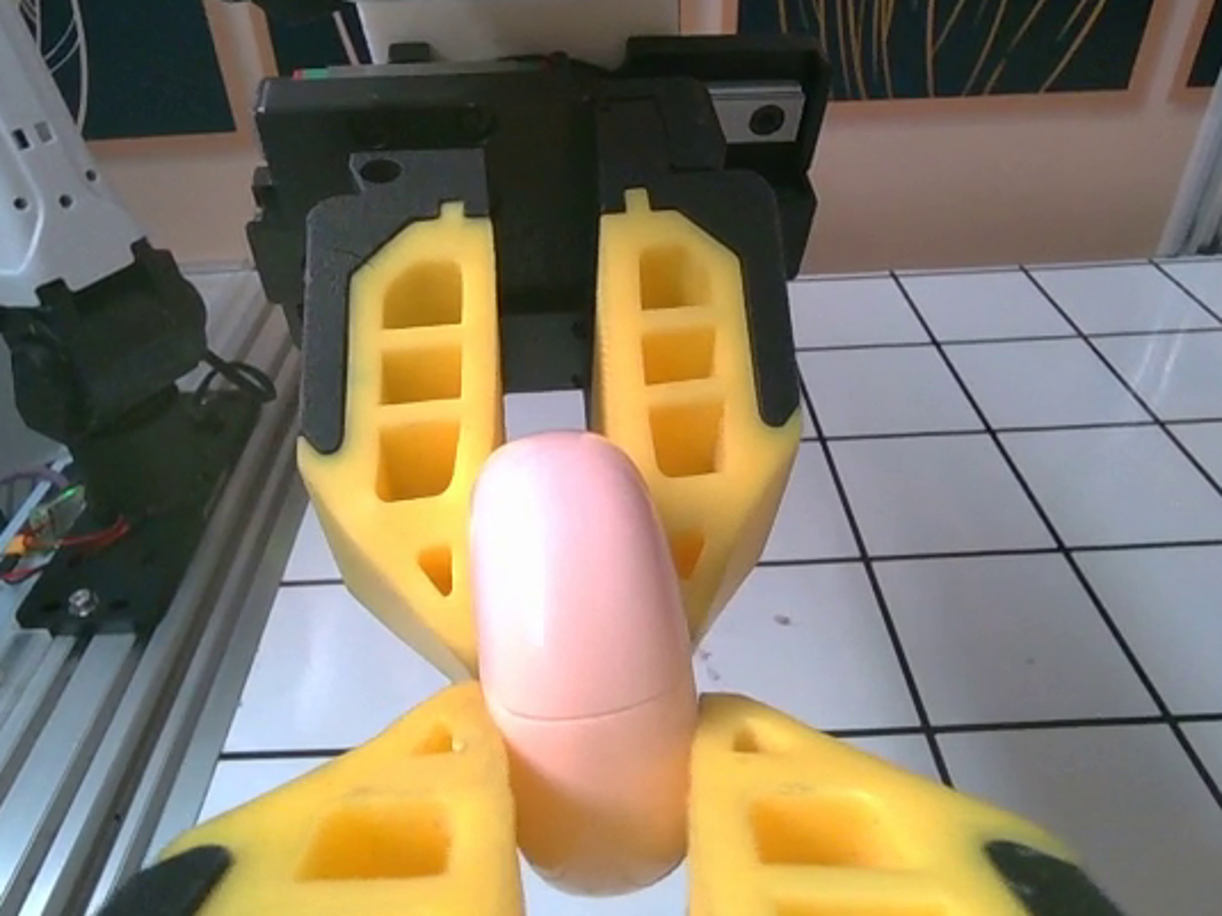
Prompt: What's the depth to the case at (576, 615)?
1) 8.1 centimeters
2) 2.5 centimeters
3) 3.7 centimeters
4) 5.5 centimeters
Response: 1

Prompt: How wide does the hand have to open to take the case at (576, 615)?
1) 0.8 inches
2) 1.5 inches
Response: 1

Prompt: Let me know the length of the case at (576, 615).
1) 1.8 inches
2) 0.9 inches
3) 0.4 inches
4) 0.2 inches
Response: 1

